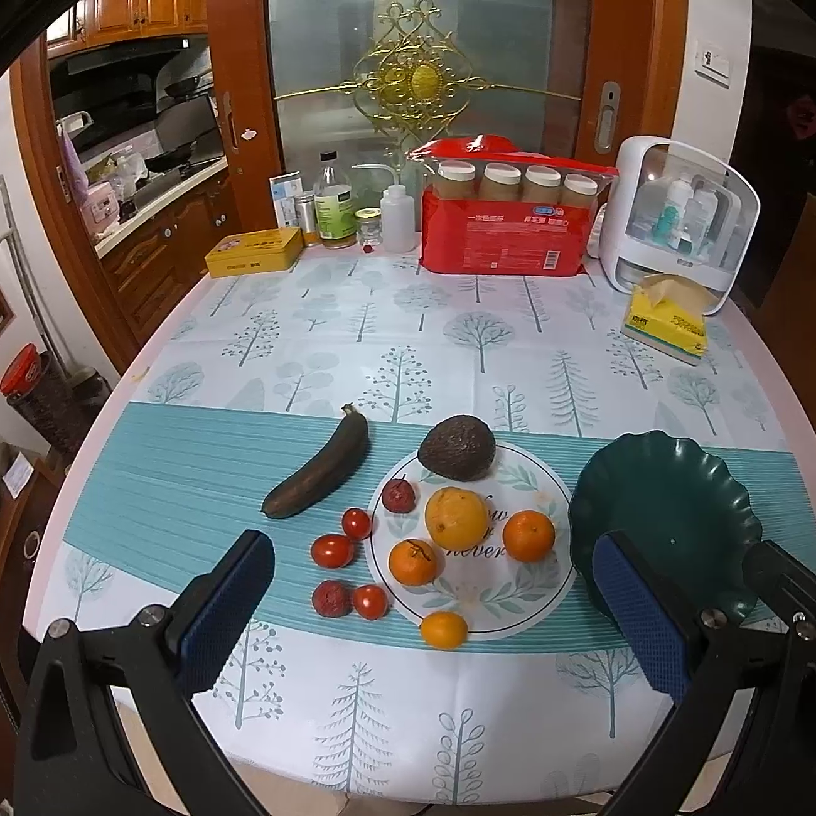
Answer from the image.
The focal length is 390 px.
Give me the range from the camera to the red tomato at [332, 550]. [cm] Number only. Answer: 30.1
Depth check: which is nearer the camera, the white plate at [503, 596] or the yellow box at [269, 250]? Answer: white plate
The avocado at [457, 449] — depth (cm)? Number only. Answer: 33.2
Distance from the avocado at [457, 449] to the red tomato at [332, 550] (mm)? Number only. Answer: 137
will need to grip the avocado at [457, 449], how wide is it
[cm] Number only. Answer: 6.4
